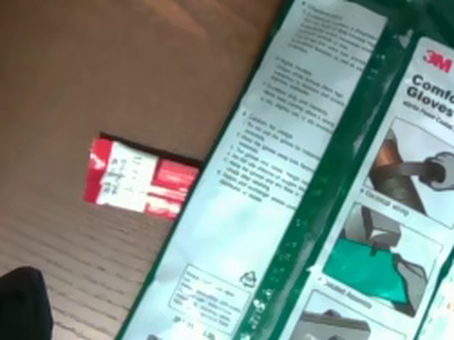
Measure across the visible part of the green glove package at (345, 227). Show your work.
Physical span ~ 13.0 cm
Edges: (208, 161), (444, 276)
Apparent span = sqrt((444 - 208)**2 + (276 - 161)**2) = 263 px
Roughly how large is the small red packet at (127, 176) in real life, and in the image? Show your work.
Physical span ~ 5.3 cm
Edges: (89, 165), (186, 193)
Apparent span = sqrt((186 - 89)**2 + (193 - 165)**2) = 101 px
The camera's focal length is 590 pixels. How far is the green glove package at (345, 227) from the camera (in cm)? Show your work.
Distance = focal length * physical span / apparent span = 590 * 13.0 / 263 = 29.2 cm
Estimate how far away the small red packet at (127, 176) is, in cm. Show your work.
Distance = focal length * physical span / apparent span = 590 * 5.3 / 101 = 31.0 cm
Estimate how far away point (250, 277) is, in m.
0.289
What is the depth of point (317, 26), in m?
0.312
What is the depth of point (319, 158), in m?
0.300
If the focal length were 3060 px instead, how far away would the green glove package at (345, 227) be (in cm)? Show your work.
Distance = focal length * physical span / apparent span = 3060 * 13.0 / 263 = 151.3 cm
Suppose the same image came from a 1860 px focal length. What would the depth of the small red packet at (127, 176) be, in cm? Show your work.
Distance = focal length * physical span / apparent span = 1860 * 5.3 / 101 = 97.6 cm
